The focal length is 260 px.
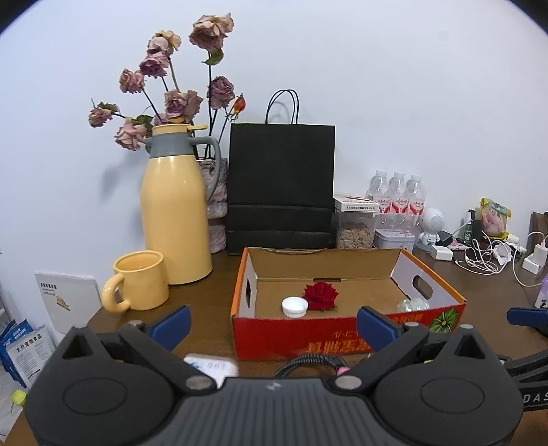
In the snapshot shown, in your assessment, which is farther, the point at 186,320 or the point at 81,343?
the point at 186,320

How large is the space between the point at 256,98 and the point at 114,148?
18.11 inches

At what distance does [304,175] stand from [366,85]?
359 mm

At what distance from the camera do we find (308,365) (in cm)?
29.0

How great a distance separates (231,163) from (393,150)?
47.5 cm

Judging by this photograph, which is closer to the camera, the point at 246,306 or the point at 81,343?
the point at 81,343

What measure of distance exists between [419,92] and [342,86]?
26.3 cm

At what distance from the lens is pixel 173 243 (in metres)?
0.450

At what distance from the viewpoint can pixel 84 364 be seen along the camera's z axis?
2.17 inches

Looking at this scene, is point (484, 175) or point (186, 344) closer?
point (186, 344)

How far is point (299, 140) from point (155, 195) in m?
0.342

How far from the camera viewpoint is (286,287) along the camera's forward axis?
480mm

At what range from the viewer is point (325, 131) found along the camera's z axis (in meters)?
0.537

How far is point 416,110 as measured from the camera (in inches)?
24.16

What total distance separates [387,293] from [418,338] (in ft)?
1.361

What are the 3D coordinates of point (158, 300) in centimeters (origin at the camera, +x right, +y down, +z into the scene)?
(-20.0, 9.1, 40.1)

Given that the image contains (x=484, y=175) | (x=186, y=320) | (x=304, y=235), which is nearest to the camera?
(x=186, y=320)

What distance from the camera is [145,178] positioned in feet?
1.393

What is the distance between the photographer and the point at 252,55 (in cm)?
56.3

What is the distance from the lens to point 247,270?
426mm

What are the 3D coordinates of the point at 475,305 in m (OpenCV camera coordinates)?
(0.413, 0.117, 0.390)

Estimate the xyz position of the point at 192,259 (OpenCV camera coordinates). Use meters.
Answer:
(-0.159, 0.023, 0.478)

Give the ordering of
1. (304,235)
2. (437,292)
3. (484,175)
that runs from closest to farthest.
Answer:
(437,292), (304,235), (484,175)
